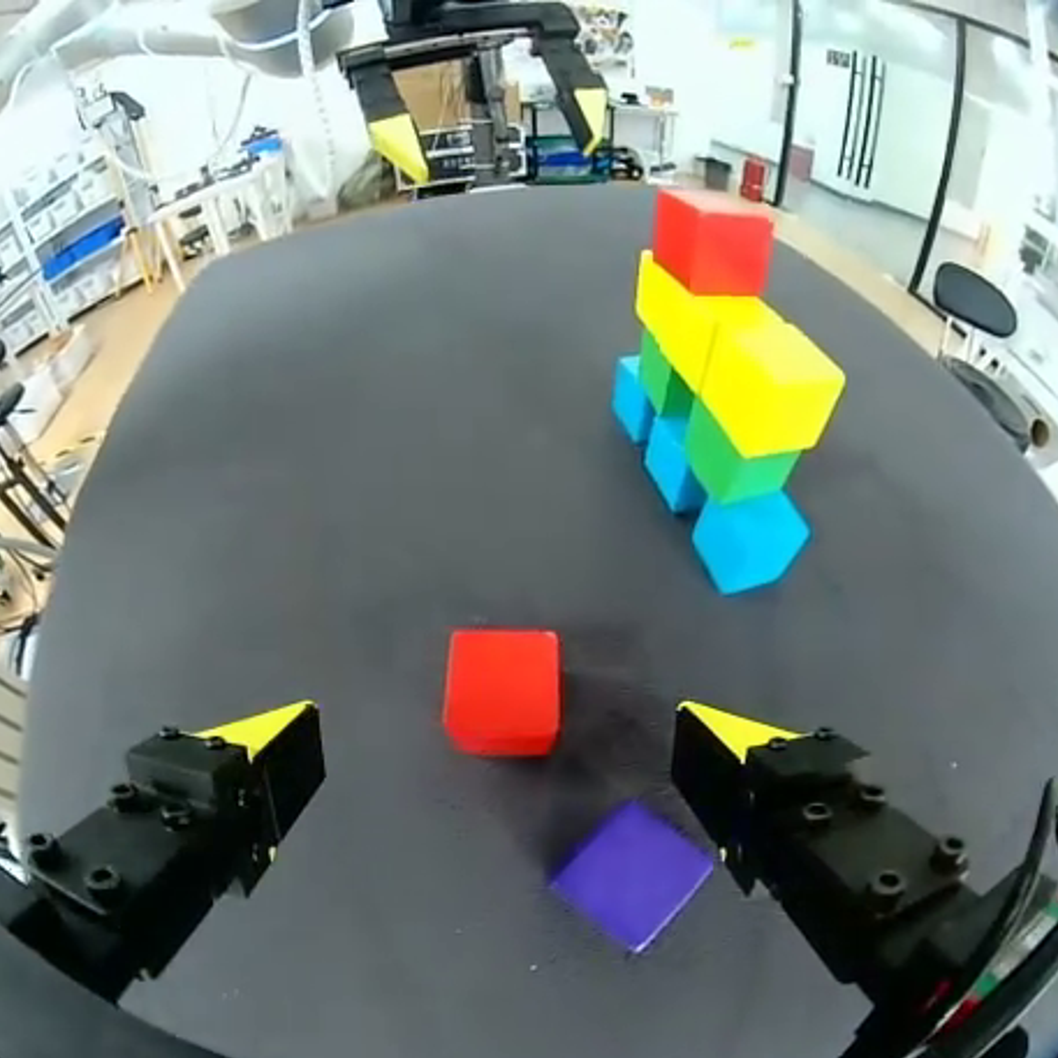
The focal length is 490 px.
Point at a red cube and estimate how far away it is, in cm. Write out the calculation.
Location: (503, 688)
Edges: (445, 693), (559, 693)
Apparent size = 559 - 445 = 114 px
Actual size ≈ 3.0 cm
Depth = focal length × actual size / apparent size = 490 × 3.0 / 114 = 12.9 cm
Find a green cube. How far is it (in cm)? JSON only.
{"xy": [728, 475], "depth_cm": 14.9}
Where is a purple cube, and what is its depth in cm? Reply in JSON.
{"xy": [635, 869], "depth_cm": 9.3}
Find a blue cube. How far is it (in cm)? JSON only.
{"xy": [748, 542], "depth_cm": 15.6}
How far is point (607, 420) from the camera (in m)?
0.231
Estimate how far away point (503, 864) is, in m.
0.120
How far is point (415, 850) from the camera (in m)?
0.123
